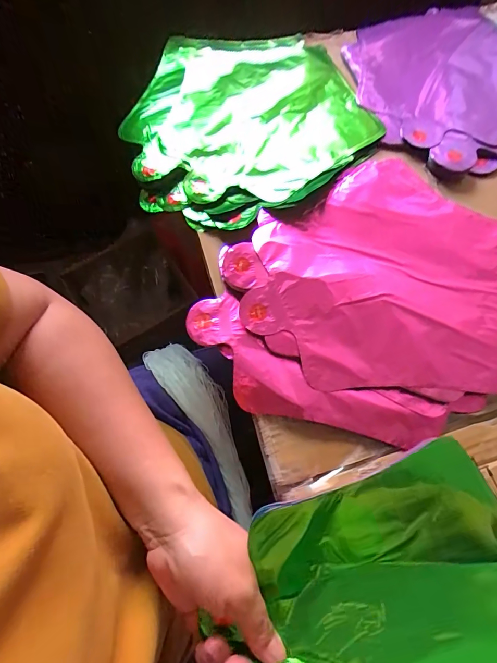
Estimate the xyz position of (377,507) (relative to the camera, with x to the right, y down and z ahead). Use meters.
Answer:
(0.091, 0.124, 0.256)

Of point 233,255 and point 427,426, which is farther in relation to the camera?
point 233,255

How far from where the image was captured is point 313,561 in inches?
10.00

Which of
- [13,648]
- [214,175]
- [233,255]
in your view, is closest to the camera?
[13,648]

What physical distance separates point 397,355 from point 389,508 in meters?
0.116

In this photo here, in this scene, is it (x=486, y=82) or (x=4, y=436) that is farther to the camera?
(x=486, y=82)

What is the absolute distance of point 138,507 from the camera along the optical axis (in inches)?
10.10

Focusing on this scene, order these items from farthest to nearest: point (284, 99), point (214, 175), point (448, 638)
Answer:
point (284, 99) > point (214, 175) > point (448, 638)

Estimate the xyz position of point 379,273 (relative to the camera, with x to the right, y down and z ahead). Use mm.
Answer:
(118, -52, 328)

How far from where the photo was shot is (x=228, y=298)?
12.89 inches

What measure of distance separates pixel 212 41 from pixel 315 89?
15.3 cm

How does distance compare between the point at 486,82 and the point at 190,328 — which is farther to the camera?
the point at 486,82

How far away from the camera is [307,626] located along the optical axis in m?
0.247

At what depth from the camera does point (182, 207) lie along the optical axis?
0.370 meters

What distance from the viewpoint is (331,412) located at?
0.291m

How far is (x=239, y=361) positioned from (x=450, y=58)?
0.462 m

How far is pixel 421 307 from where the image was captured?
314 millimetres

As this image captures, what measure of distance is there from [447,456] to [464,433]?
0.113 ft

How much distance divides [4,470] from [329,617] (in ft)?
0.744

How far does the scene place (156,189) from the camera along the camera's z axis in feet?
1.255

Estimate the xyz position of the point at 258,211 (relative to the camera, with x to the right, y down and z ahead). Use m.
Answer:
(0.010, -0.117, 0.353)

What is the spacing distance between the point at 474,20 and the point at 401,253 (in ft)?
1.365

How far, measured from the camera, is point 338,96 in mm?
427
